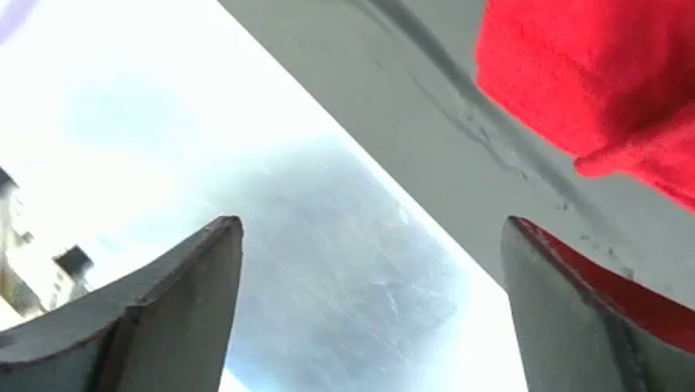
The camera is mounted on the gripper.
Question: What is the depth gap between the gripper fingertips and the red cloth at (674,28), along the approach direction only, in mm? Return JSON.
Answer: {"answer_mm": 66}

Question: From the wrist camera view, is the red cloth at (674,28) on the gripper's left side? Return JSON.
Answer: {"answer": false}

